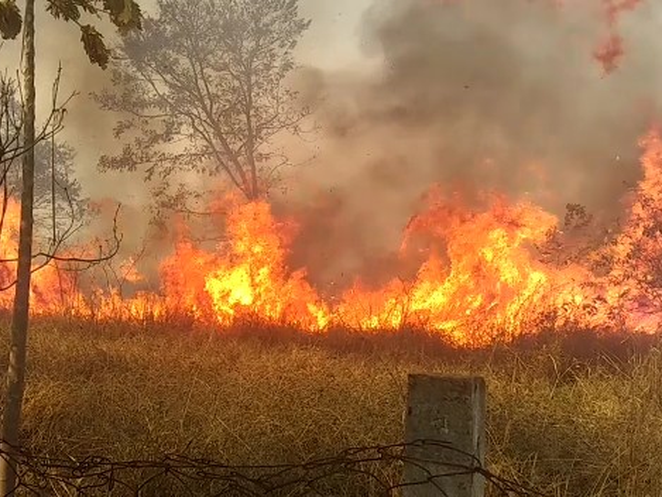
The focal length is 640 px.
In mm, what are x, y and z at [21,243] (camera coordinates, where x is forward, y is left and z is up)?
(4190, 2075, 33)

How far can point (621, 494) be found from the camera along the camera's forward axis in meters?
4.40

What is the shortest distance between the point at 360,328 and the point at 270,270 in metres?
3.62

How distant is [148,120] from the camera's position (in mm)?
18700

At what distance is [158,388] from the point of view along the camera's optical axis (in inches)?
255

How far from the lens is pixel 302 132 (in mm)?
19389

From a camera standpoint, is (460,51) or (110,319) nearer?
(110,319)

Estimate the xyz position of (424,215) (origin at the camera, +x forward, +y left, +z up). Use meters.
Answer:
(15.59, -2.23, 0.80)

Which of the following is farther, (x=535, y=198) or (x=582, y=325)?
(x=535, y=198)

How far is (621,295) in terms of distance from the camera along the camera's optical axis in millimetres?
12027

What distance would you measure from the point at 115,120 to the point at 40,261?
541 centimetres

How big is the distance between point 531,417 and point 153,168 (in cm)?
1480

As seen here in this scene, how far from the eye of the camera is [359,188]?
19380 mm

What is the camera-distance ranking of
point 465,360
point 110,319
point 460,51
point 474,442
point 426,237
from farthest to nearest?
point 460,51, point 426,237, point 110,319, point 465,360, point 474,442

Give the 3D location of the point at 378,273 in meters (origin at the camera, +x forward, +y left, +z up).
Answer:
(17.09, -1.26, -0.65)

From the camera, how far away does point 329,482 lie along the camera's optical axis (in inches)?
179

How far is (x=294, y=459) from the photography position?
4.80 metres

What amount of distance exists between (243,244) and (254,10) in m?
7.66

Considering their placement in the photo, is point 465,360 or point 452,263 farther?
point 452,263

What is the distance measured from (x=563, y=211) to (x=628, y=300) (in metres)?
4.46

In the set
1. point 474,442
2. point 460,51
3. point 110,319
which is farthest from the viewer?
point 460,51

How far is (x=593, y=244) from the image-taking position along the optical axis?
42.2 ft

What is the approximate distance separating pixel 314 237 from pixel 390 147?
381 centimetres
